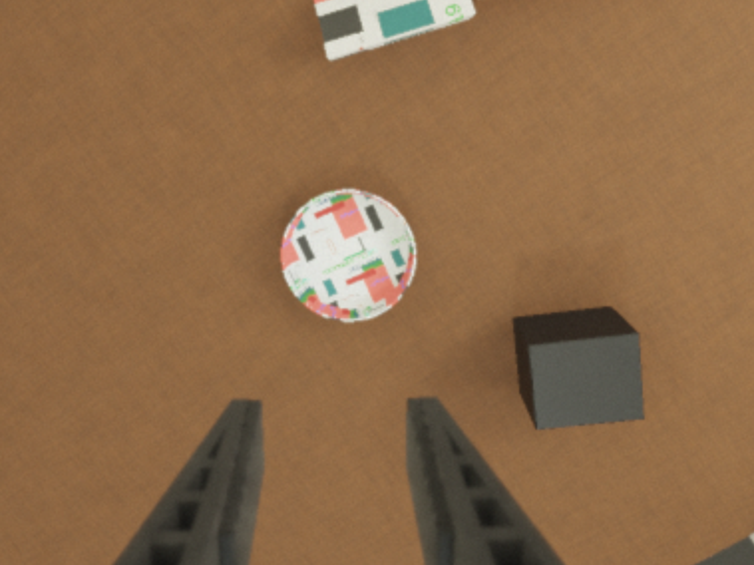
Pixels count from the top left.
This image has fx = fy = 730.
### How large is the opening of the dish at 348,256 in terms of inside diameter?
87mm

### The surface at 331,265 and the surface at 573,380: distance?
174mm

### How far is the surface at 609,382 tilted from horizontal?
0 deg

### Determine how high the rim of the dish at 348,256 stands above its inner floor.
14mm

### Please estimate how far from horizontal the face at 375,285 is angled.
0 deg

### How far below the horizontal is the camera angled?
75 deg

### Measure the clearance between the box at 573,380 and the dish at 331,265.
77mm

